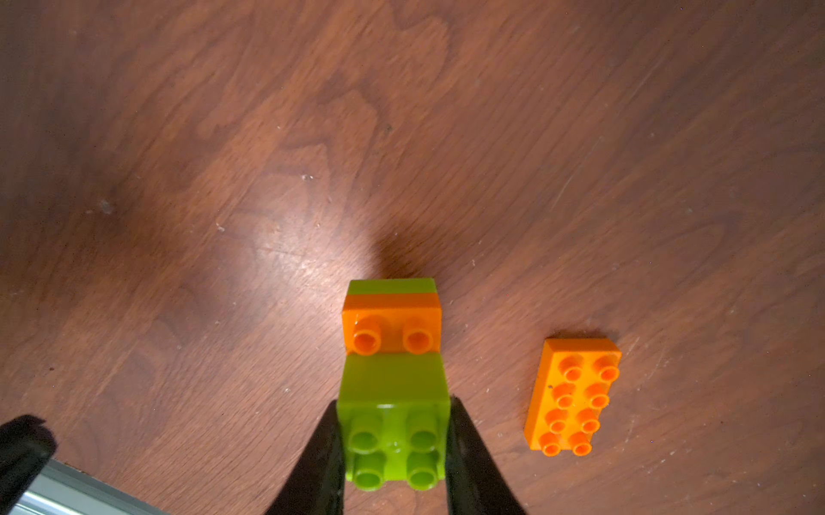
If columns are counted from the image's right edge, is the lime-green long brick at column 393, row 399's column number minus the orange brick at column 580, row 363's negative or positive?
Positive
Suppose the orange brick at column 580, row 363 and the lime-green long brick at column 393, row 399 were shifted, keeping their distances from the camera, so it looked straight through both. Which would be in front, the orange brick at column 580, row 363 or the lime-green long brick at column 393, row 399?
The lime-green long brick
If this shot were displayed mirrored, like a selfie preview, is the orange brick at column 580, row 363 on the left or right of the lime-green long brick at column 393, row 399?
Left
